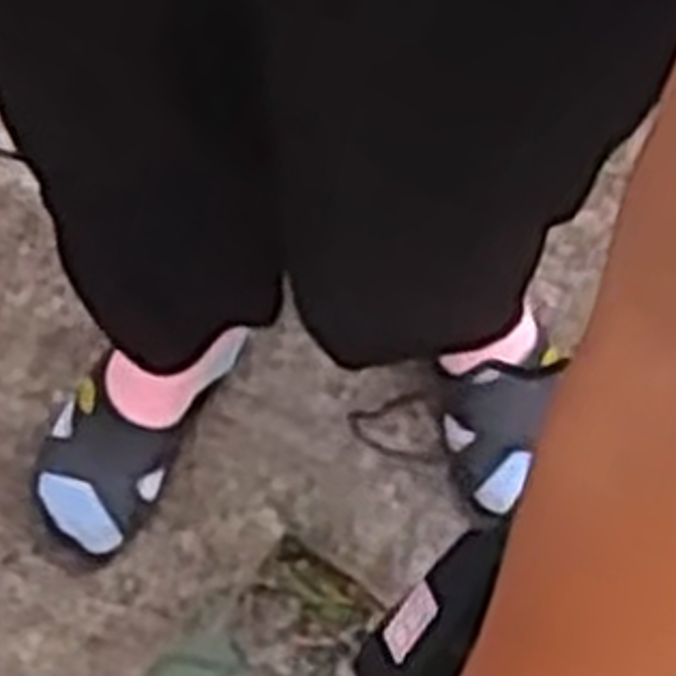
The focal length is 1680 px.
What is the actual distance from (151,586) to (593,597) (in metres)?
0.777

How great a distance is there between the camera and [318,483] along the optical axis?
1171mm

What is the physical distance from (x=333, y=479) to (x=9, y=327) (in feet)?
0.830

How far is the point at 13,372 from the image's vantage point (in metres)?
1.175

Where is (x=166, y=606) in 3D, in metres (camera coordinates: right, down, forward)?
(-0.118, 0.184, 1.137)

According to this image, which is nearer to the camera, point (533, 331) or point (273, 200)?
point (273, 200)

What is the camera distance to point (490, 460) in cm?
116.4

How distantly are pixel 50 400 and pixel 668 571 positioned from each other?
0.845 meters

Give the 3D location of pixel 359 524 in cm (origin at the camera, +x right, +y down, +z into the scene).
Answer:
(1.5, 13.0, 116.6)

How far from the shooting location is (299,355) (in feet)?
3.925

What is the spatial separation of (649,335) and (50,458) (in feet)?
2.732

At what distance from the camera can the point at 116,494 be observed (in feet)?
3.688

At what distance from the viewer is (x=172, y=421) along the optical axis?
3.677ft

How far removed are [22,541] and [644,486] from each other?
0.831 m

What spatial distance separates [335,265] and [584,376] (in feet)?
1.782

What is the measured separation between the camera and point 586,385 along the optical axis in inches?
15.11

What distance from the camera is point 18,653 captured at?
1.120 m

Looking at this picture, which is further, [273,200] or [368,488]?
[368,488]

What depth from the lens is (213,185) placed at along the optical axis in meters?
0.848

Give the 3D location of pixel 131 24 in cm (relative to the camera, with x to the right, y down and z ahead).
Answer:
(-8.3, -12.6, 68.7)
